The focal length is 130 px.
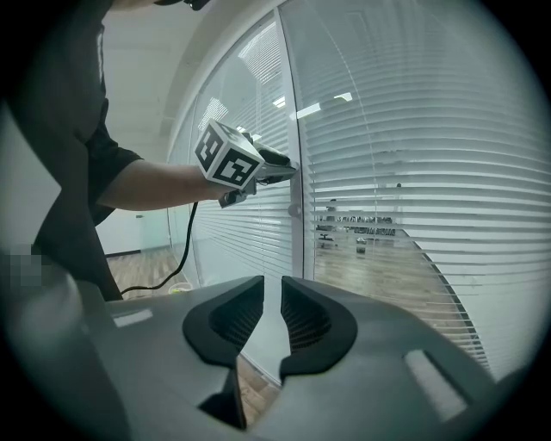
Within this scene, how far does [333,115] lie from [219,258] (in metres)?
0.715

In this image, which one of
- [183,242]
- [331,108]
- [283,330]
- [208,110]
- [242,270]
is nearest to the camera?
[331,108]

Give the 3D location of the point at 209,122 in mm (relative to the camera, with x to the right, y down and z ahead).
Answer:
(-99, -139, 154)

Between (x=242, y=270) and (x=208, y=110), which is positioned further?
(x=208, y=110)

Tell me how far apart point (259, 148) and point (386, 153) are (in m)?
0.271

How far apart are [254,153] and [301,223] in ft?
0.658

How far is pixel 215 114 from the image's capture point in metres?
0.602

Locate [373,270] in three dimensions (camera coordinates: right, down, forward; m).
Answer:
(0.207, 0.114, 0.230)

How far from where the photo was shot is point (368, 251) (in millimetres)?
238

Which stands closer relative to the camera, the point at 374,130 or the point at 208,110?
the point at 374,130

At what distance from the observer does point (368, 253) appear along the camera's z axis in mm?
237

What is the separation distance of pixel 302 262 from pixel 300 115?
0.392m

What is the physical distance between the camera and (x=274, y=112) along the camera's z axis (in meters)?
0.348

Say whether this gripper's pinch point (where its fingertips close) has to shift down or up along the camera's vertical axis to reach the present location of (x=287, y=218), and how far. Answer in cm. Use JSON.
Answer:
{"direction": "up", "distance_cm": 4.9}

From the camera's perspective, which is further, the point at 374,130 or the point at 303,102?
the point at 303,102

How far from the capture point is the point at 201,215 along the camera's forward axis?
0.739 m

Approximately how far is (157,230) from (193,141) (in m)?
2.780

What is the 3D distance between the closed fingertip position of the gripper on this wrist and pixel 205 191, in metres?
0.188

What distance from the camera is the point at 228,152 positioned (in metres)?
0.151

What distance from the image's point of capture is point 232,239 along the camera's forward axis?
52.0cm

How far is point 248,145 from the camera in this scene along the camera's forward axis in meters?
0.178

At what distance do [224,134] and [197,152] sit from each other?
0.206 ft

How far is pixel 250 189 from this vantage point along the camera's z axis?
23.5 centimetres

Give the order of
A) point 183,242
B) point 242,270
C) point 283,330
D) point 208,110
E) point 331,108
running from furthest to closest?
point 183,242 > point 208,110 > point 242,270 > point 283,330 > point 331,108

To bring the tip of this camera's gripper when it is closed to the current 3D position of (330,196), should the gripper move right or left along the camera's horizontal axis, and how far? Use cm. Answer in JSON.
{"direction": "right", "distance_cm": 12.9}

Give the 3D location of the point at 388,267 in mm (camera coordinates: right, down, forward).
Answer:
(236, 107, 214)

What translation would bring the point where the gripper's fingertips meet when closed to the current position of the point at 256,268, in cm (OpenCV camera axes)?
(-6.6, 12.7, 32.7)
